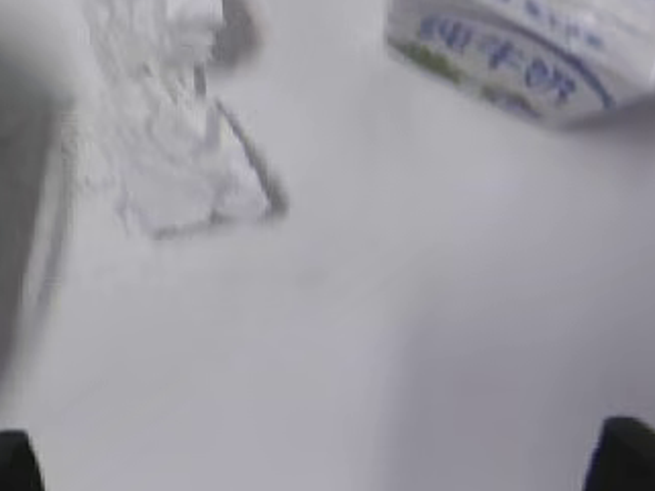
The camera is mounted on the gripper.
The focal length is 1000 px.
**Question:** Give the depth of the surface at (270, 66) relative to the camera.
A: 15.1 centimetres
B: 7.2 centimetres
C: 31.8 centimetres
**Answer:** C

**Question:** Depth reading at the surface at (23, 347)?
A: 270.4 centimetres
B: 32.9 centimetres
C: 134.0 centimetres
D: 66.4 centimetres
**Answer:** B

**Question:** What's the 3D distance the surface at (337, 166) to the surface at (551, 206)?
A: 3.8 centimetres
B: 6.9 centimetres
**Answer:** B

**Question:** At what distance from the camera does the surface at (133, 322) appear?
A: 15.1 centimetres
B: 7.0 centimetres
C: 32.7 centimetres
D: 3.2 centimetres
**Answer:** C

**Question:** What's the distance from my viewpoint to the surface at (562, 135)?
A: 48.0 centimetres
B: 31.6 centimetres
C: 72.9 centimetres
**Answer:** B

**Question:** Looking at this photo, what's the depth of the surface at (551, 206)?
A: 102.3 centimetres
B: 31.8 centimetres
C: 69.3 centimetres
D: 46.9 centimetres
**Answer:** B

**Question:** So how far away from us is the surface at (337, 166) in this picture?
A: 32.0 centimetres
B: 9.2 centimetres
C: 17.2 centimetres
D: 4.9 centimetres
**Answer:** A

